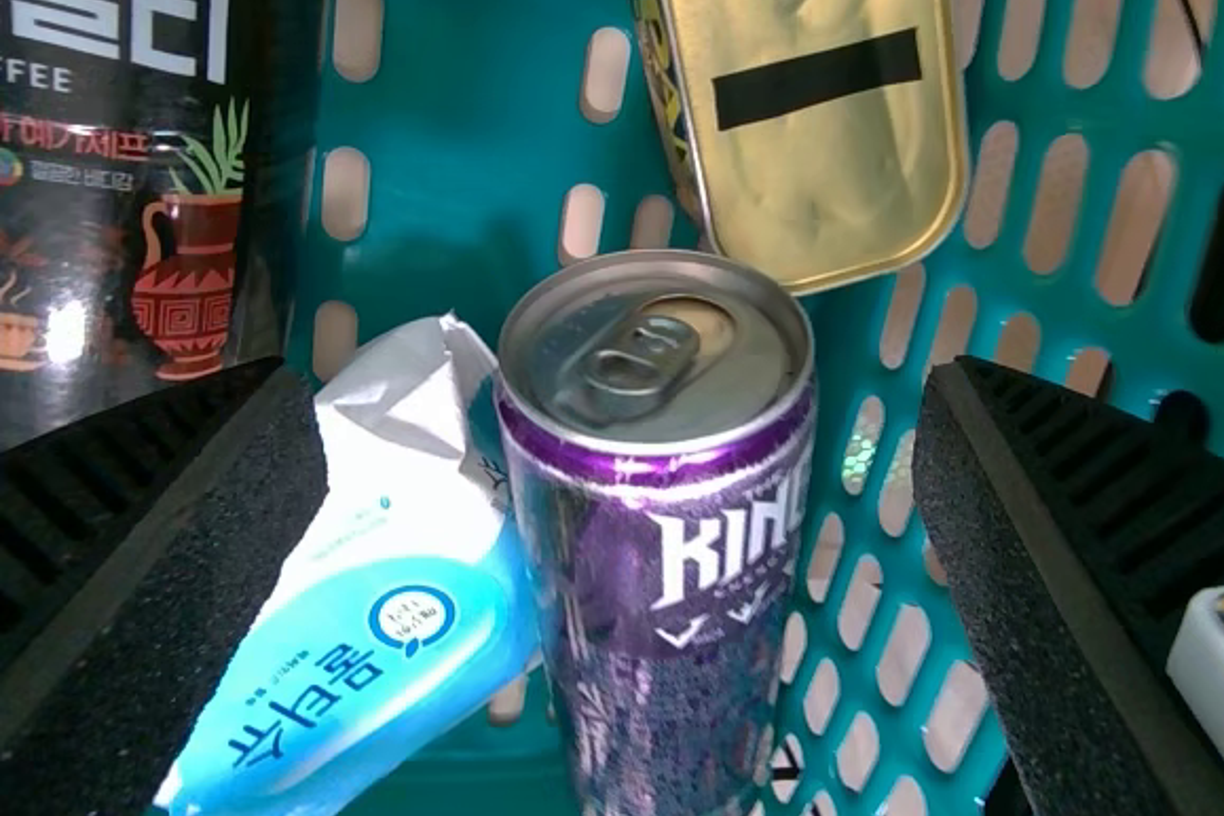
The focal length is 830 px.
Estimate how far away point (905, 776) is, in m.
0.17
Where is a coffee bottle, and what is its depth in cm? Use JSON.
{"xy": [140, 108], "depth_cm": 11.9}
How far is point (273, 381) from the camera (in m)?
0.11
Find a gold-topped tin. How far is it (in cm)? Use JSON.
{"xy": [823, 66], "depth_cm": 15.7}
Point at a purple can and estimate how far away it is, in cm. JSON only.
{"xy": [677, 641], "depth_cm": 14.7}
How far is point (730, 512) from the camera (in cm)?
12.9
